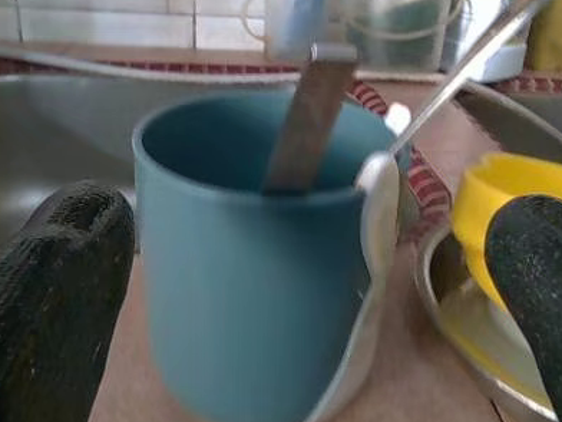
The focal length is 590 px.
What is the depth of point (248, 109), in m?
0.21
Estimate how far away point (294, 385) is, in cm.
17.0
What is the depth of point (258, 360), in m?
0.16
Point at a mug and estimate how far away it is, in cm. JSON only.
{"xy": [257, 280], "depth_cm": 15.1}
